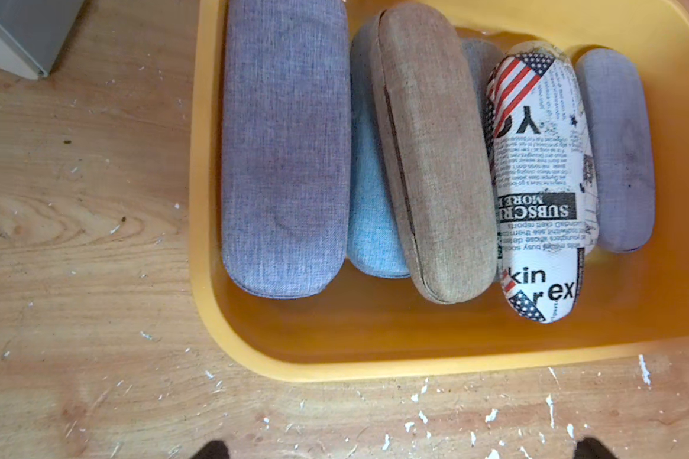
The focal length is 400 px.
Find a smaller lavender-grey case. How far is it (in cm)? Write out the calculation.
Position in the image: (617, 149)
Endpoints: (606, 49), (632, 251)
Span in pixels = √((632 − 606)² + (251 − 49)²) = 204 px
True span ≈ 15.7 cm
Distance from the camera = focal length × true span ÷ span in pixels = 400 × 15.7 ÷ 204 = 30.8 cm
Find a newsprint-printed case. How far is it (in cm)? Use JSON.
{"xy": [540, 180], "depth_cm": 24.1}
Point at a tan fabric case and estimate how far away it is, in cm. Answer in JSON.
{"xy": [438, 155], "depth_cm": 21.2}
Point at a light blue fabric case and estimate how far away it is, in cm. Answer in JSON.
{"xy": [369, 217], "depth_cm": 23.3}
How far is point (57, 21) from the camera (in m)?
0.206
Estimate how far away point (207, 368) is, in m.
0.231
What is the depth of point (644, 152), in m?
0.320
